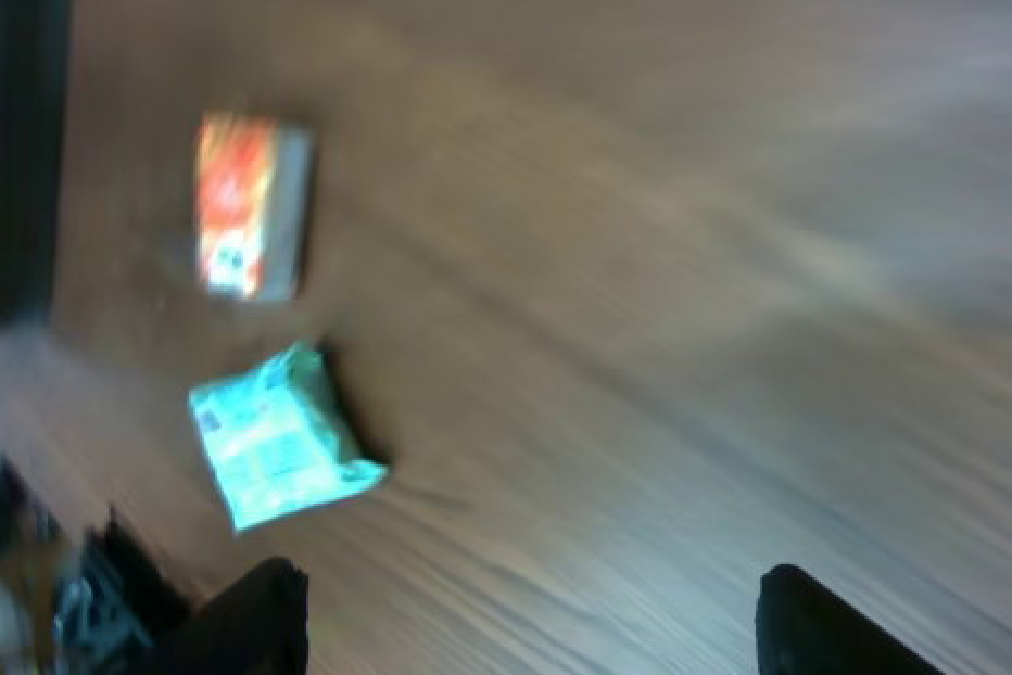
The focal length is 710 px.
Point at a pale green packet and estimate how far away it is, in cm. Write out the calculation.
Pixel: (287, 463)
Endpoints: (254, 370), (313, 505)
Apparent size = sqrt((313 - 254)**2 + (505 - 370)**2) = 147 px
True size ~ 6.8 cm
Distance = focal length * true size / apparent size = 710 * 6.8 / 147 = 32.8 cm
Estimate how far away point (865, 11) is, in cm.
19.6
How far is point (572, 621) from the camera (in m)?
0.280
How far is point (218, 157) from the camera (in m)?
0.315
